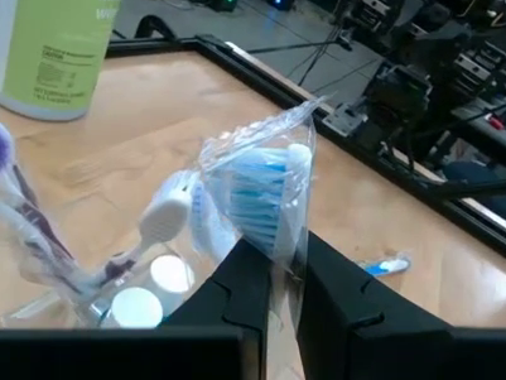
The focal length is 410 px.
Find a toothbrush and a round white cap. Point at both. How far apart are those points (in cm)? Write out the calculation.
Toothbrush: pixel (163, 220), depth ≈ 13.0 cm
Round white cap: pixel (135, 311), depth ≈ 17.1 cm
Offset in the image plane ≈ 4.7 cm
Depth offset = 17.1 - 13.0 = 4.1 cm
Total distance = √(offset in the image plane² + depth offset²) = √(4.7² + 4.1²) = 6.2 cm
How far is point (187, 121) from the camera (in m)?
0.539
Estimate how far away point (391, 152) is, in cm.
70.0
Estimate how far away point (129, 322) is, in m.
0.166
